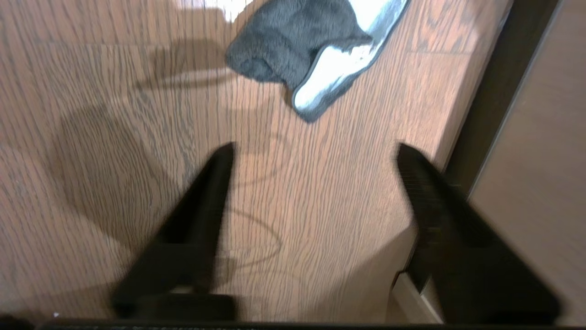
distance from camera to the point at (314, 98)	33 cm
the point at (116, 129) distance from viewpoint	31 cm
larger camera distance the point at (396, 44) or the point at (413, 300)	The point at (413, 300)
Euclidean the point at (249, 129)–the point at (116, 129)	14 cm
